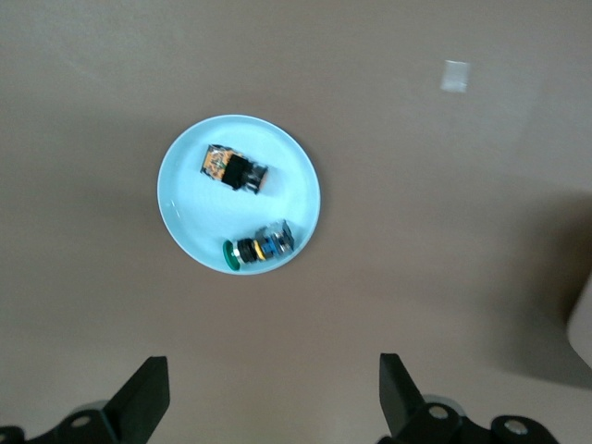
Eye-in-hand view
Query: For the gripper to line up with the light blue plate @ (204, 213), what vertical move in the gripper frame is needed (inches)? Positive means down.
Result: -2.1
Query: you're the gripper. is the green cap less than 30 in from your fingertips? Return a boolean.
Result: true
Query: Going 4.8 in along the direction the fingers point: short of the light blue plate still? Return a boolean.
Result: true
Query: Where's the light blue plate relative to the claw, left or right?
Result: left
